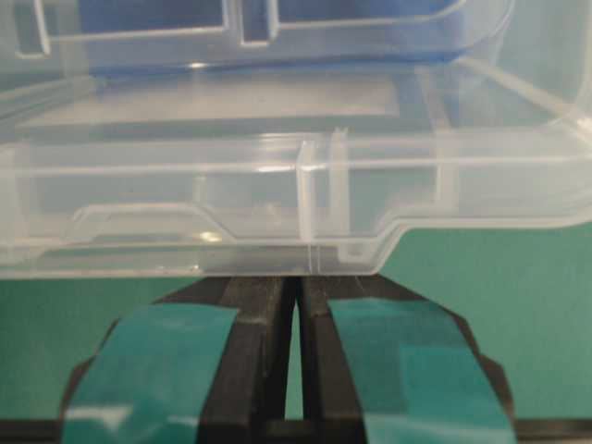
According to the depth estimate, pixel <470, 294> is 29 cm from the camera.
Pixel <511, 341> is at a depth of 29 cm.
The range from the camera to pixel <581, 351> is 29 cm.
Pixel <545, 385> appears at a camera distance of 30 cm.
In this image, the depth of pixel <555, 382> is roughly 29 cm.
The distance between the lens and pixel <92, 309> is 32 cm.
